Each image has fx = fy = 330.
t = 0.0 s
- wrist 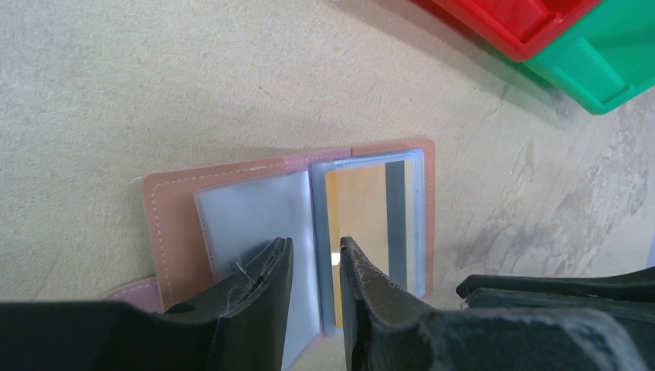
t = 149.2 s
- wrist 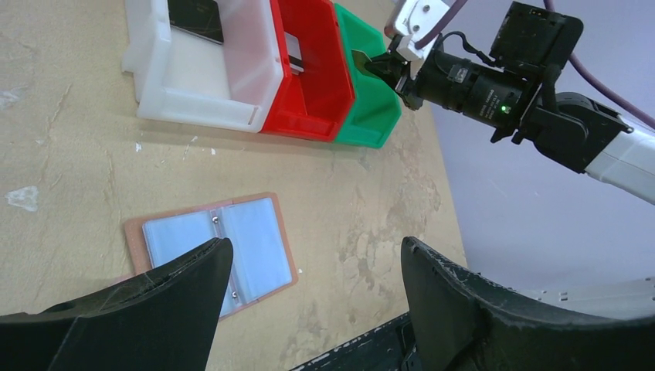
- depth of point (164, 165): 295 mm
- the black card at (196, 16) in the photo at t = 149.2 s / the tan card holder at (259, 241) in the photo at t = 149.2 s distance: 250 mm
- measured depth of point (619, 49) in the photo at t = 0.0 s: 239 mm
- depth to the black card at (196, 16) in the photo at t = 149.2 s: 354 mm
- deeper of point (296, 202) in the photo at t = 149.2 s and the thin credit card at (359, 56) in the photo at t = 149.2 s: The thin credit card at (359, 56) in the photo at t = 149.2 s
